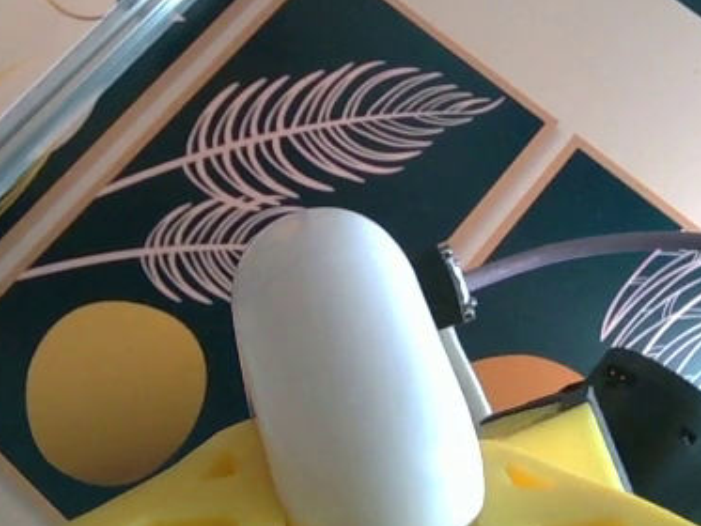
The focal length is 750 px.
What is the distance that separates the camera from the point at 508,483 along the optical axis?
78 millimetres

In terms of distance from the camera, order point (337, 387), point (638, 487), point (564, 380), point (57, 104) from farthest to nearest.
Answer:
point (57, 104)
point (564, 380)
point (638, 487)
point (337, 387)

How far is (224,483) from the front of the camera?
0.253ft

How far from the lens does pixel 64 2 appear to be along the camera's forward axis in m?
0.71

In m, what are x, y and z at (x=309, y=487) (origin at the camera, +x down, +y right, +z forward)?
(0.021, -0.004, 0.071)

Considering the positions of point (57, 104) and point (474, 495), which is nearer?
point (474, 495)

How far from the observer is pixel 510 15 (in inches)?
31.66

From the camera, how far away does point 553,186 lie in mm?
767

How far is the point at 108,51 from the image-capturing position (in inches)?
30.77

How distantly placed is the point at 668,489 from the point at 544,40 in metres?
0.65

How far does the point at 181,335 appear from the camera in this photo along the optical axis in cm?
75.1

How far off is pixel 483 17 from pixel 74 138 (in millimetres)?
464

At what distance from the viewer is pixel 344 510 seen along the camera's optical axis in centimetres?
6.9

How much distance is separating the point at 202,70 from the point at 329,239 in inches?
29.99

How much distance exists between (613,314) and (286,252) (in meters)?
0.70

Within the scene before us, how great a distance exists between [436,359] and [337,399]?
1.2 cm

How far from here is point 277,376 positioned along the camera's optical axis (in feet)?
0.25

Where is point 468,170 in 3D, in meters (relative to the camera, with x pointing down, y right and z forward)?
(-0.098, 0.124, 0.773)

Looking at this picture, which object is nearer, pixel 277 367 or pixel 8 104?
pixel 277 367

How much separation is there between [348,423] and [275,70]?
2.510ft

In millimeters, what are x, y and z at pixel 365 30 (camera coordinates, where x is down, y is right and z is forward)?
(-256, 17, 804)

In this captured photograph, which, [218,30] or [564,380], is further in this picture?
[218,30]

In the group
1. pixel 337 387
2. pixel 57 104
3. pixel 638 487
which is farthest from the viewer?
pixel 57 104
